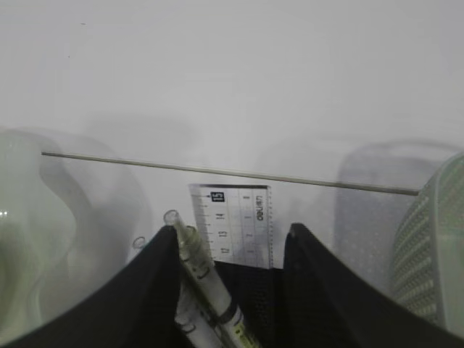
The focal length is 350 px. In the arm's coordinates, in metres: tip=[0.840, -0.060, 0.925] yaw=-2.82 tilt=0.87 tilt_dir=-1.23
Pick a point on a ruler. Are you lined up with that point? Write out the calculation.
Ruler: pixel (233, 213)
Spot straight below the gripper: (230, 247)
Offset right in the image ≈ 0.001 m
Offset up in the image ≈ 0.009 m
Image right, in the arm's axes = (cos(yaw), sin(yaw)) = (cos(-2.82), sin(-2.82)) = (-0.949, -0.316)
Image up, in the arm's axes = (-sin(yaw), cos(yaw)) = (0.316, -0.949)
Move = offset right × image right + offset up × image up = 0.001 × (-0.949, -0.316) + 0.009 × (0.316, -0.949) = (0.002, -0.009) m
Target = tip + move = (0.840, -0.060) + (0.002, -0.009) = (0.842, -0.069) m
Length of the move = √(0.002² + (-0.009)²) = 0.009 m
Lined up (within 0.02 m)? 0.009 < 0.02, so yes
